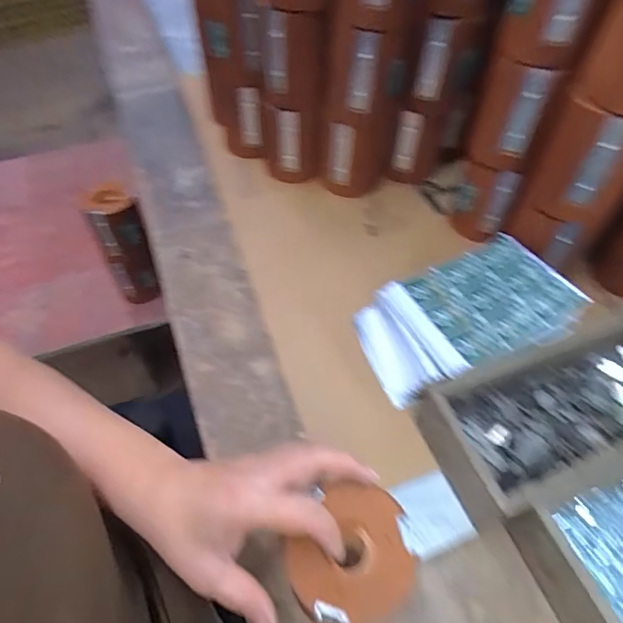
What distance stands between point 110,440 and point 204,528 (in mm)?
91

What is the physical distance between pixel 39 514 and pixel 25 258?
81.1 centimetres

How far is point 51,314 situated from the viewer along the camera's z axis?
835 millimetres

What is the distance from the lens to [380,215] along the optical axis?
1.887ft

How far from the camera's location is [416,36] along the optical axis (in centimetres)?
44.9

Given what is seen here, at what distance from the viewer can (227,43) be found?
1.714 ft

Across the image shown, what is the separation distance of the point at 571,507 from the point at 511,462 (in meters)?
0.053

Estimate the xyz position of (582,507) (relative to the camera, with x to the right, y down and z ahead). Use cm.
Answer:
(20.7, 14.9, 34.8)

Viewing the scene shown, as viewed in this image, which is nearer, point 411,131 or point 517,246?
point 517,246

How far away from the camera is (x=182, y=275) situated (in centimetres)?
53.0

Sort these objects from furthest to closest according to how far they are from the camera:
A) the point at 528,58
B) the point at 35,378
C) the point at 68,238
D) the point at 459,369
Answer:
the point at 68,238 → the point at 528,58 → the point at 459,369 → the point at 35,378

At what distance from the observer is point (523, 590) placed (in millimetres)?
336

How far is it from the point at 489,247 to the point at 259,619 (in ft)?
1.243

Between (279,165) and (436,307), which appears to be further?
(279,165)

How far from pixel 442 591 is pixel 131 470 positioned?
9.41 inches

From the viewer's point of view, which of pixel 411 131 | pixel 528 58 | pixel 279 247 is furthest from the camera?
pixel 279 247

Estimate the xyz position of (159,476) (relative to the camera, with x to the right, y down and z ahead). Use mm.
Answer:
(-94, 102, 281)

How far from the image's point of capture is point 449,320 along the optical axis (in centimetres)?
40.8

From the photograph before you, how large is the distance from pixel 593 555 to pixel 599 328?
0.181 metres

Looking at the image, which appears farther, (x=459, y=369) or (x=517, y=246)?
(x=517, y=246)

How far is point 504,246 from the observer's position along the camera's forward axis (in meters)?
0.457

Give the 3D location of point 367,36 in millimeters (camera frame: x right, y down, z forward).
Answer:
(54, -268, 444)

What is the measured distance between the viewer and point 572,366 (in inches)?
16.72
